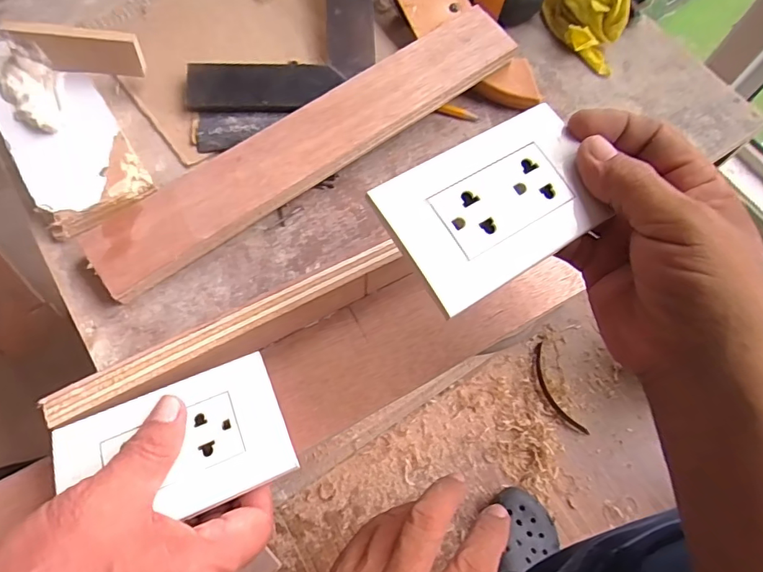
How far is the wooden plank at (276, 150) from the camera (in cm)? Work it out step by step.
Endpoints: (95, 273), (499, 28)
True span ~ 38.2 cm
Apparent span = sqrt((499 - 95)**2 + (273 - 28)**2) = 472 px
Focal length ~ 480 px
Distance from the camera = focal length * true span / apparent span = 480 * 38.2 / 472 = 38.8 cm
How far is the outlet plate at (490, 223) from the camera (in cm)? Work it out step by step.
Endpoints: (403, 252), (579, 144)
True span ~ 10.2 cm
Apparent span = sqrt((579 - 403)**2 + (252 - 144)**2) = 206 px
Distance from the camera = focal length * true span / apparent span = 480 * 10.2 / 206 = 23.8 cm
